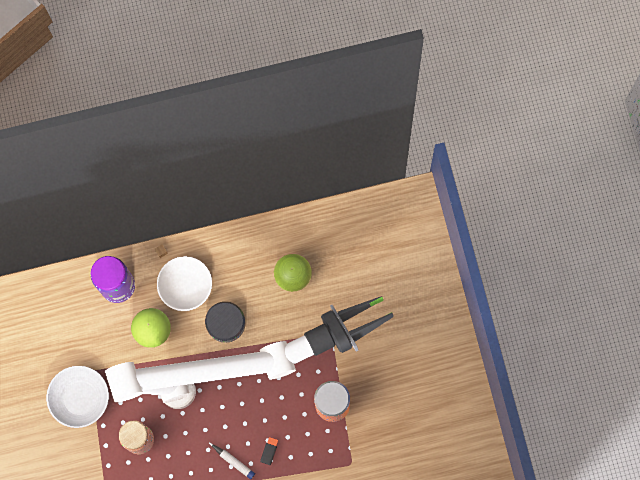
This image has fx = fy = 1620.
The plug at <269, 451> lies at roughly eleven feet from the camera.
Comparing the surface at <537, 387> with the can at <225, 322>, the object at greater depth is the surface at <537, 387>.
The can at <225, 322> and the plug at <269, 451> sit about one foot from each other.
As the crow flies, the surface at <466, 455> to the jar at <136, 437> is two feet.
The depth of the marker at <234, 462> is eleven feet.
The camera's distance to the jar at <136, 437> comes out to eleven feet.
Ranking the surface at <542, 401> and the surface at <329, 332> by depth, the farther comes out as the surface at <542, 401>.
